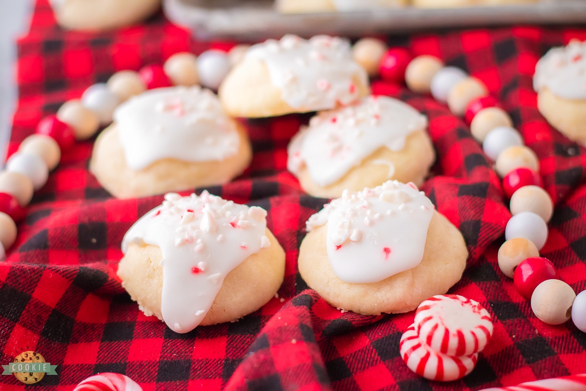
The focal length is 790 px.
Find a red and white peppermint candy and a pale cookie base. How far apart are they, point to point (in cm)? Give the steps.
Red and white peppermint candy: at (453, 325), depth ≈ 23.5 cm
Pale cookie base: at (392, 287), depth ≈ 25.7 cm
Gap across the image ≈ 1.8 cm
Depth gap = 25.7 - 23.5 = 2.2 cm
Total distance = √(gap across the image² + depth gap²) = √(1.8² + 2.2²) = 2.8 cm
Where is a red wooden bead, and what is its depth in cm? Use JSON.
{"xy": [533, 275], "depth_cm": 26.0}
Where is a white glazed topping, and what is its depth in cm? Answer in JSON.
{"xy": [198, 250], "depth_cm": 25.6}
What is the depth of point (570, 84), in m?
0.322
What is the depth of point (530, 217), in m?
0.279
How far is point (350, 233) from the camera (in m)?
0.259
